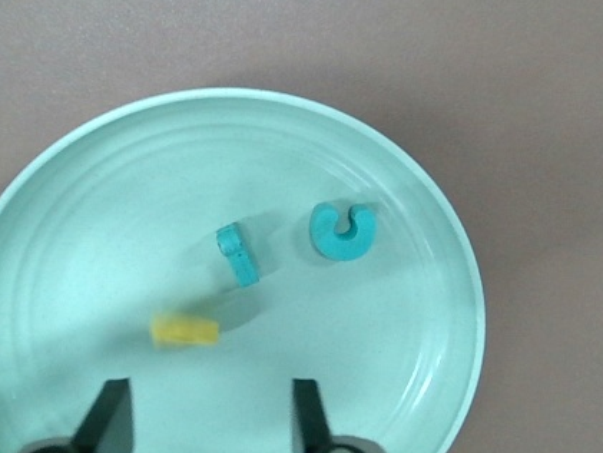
From this vantage point, how far off is the green plate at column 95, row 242 (mm)?
Answer: 214
How big a vertical shift, in the gripper frame, aims the gripper at the green plate (mm)?
Answer: up 40
Relative to my fingertips, how far to the side is the green plate (mm)?
Answer: left 48
